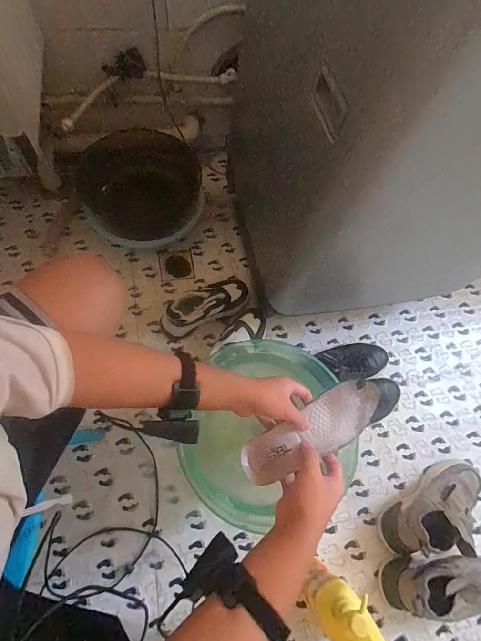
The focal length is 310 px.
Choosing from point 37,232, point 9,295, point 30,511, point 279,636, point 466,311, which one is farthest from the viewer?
point 466,311

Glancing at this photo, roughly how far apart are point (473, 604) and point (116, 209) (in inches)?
51.34

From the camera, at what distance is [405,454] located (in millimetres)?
815

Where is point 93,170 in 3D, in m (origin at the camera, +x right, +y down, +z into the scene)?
(-0.418, -0.423, 0.831)

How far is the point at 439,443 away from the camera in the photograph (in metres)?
0.839

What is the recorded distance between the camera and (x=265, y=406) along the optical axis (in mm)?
420

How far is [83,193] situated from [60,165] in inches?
3.53

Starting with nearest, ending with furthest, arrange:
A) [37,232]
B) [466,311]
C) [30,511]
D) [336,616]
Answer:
[30,511] < [336,616] < [37,232] < [466,311]

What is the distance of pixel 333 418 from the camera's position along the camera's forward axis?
0.494 metres

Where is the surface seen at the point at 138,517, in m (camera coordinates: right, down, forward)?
(-0.235, 0.446, 0.662)

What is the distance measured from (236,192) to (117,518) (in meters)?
0.929

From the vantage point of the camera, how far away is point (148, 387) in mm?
330

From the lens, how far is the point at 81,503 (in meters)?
0.647

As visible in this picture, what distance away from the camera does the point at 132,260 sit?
90.3cm

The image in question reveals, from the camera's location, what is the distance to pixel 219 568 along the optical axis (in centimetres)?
33.8

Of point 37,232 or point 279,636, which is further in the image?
point 37,232

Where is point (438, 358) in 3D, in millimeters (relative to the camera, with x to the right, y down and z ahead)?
(557, 109, 929)

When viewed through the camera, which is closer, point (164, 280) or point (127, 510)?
point (127, 510)

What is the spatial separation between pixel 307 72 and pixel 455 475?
3.100 feet

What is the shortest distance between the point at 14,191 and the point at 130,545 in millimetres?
984

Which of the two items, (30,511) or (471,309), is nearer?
(30,511)

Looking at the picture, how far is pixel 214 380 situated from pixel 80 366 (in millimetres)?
158

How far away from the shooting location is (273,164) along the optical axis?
2.885 ft
